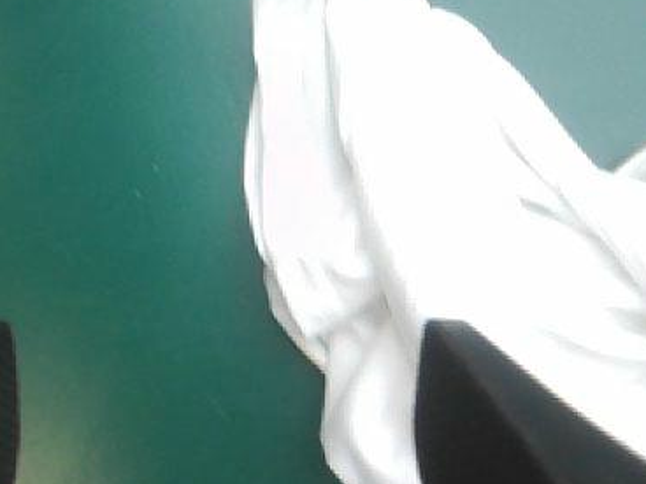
Prompt: How far is the fingertip position from the cloth near 418,188?
Response: 23.1 centimetres

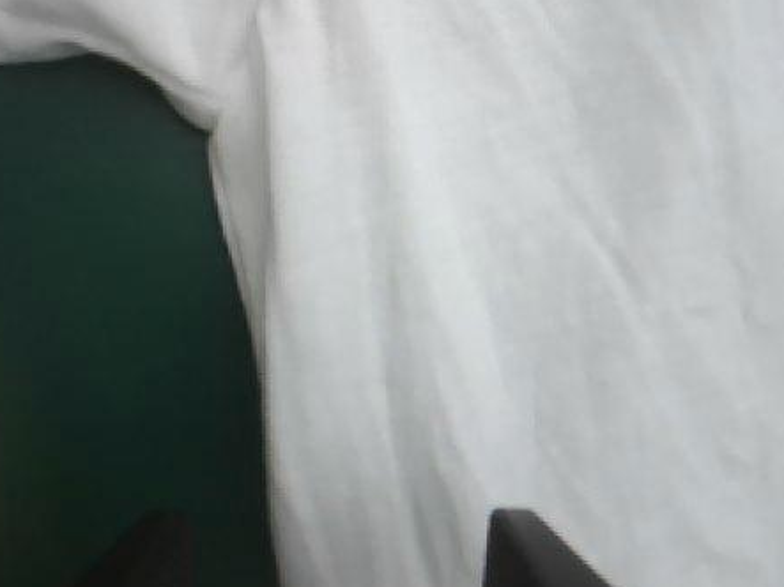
Prompt: How far is the fingertip position from the T-shirt near 565,218?
Response: 7.2 centimetres

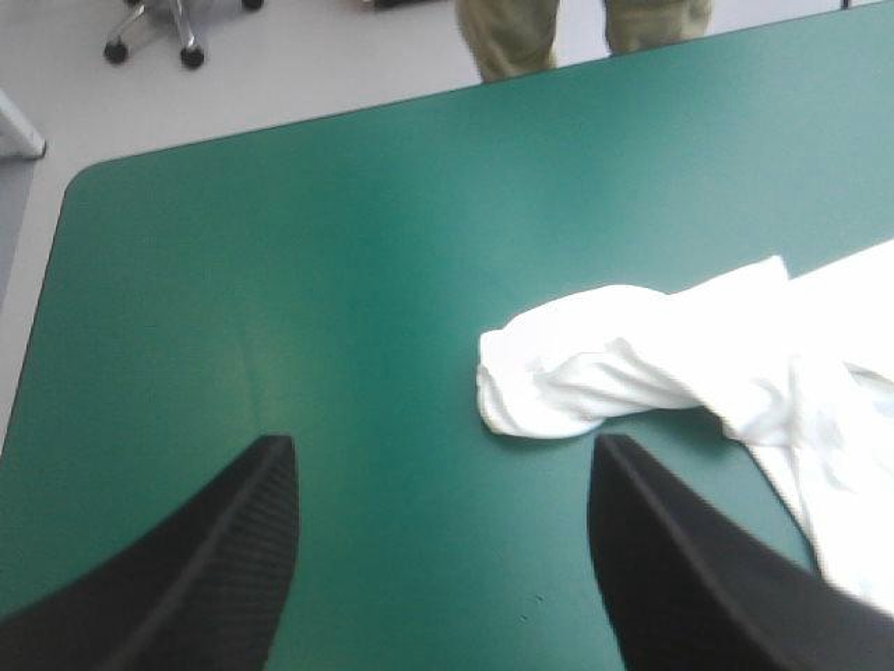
Prompt: How far is the fingertip position from the cloth near 787,357?
Response: 37.3 centimetres

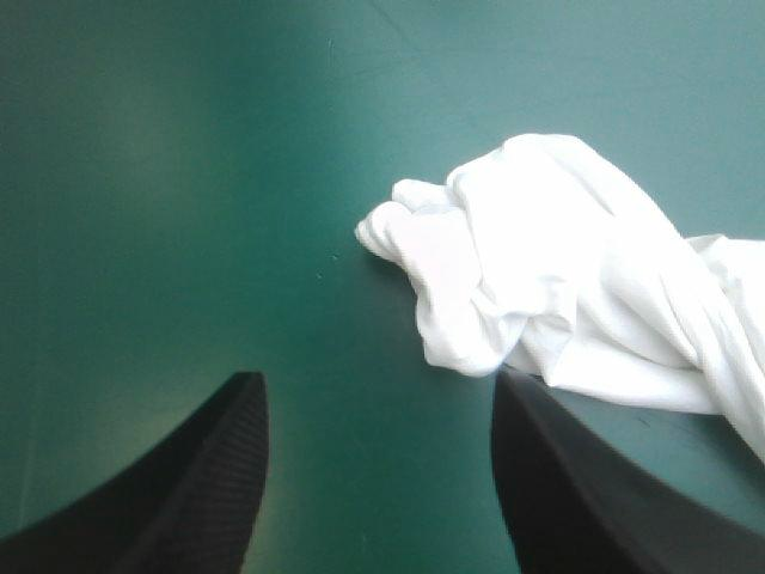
Prompt: How far is the fingertip position from the cloth near 551,310?
Response: 17.6 centimetres

